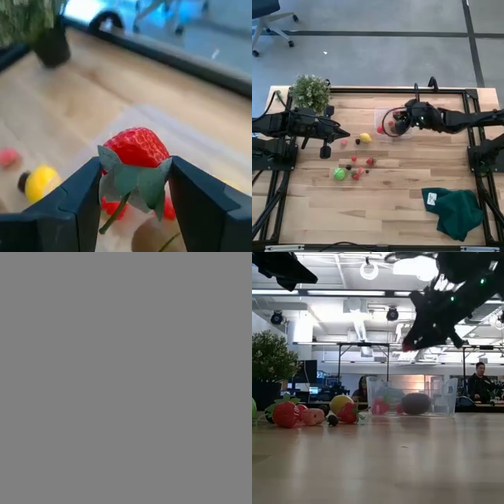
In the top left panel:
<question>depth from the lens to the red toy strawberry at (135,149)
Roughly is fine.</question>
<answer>99 mm</answer>
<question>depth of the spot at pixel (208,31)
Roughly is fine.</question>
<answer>1931 mm</answer>
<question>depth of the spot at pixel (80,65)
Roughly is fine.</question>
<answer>455 mm</answer>
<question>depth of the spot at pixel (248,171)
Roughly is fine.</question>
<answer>272 mm</answer>
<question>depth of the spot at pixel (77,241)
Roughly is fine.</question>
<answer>60 mm</answer>
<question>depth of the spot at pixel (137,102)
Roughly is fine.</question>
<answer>366 mm</answer>
